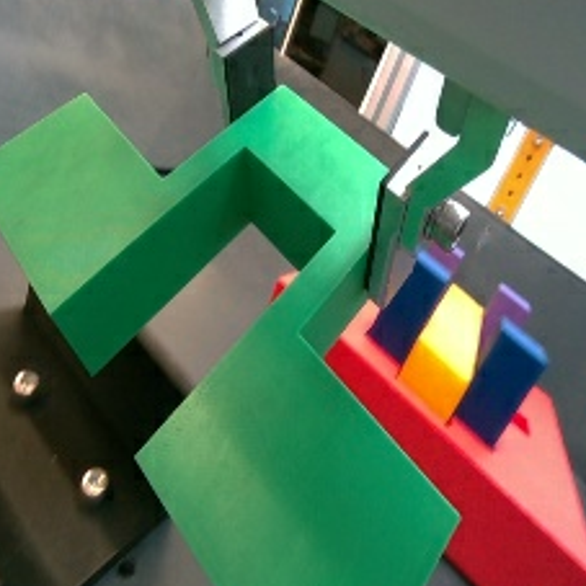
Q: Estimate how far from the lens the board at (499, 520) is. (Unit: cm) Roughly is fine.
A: Around 24 cm.
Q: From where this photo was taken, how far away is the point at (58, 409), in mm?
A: Its depth is about 186 mm.
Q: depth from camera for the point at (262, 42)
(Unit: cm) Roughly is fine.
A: Close to 14 cm.
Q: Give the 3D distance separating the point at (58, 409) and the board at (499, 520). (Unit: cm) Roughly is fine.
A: The distance is about 25 cm.
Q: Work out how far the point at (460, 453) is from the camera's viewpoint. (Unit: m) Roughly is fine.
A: Maybe 0.24 m.
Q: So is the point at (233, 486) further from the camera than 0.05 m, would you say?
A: Yes.
